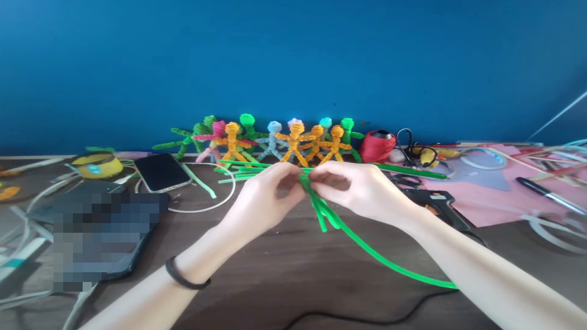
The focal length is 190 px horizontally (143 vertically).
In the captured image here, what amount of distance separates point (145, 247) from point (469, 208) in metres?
0.525

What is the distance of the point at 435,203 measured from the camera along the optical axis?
0.326 metres

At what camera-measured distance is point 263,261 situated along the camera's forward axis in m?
0.260

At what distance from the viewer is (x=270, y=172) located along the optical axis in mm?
201

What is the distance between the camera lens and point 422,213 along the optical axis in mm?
181

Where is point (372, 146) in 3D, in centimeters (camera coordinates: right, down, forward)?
(17.1, -5.4, 41.6)

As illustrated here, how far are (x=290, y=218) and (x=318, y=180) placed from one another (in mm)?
127

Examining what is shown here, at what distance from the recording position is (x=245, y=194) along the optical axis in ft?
0.649

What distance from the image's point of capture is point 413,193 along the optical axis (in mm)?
346

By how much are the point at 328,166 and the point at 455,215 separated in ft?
0.883

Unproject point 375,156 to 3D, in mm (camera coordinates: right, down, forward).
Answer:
(183, -24, 428)

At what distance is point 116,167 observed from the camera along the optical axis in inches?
15.85

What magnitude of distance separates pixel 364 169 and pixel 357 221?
0.441ft

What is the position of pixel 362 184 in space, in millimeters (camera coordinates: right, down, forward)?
(68, 26, 187)

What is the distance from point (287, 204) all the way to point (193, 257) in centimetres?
10.3

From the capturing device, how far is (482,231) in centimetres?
29.7

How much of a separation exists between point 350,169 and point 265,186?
0.290 feet

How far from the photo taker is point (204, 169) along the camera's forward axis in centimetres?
43.2
